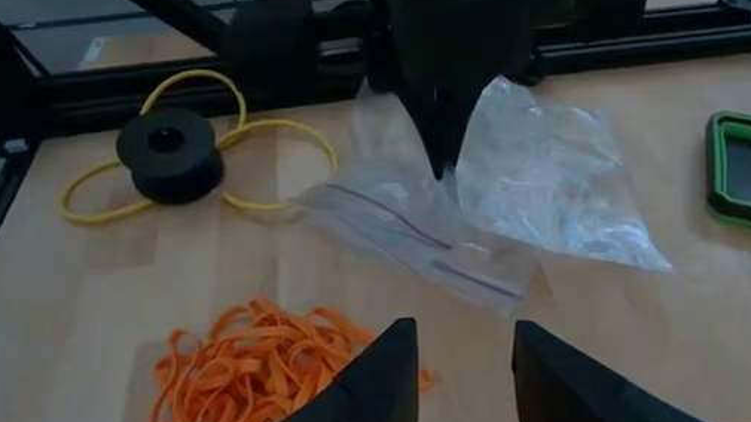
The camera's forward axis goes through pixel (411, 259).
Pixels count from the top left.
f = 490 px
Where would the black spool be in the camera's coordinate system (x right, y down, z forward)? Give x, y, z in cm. -17.9, -7.8, 35.0
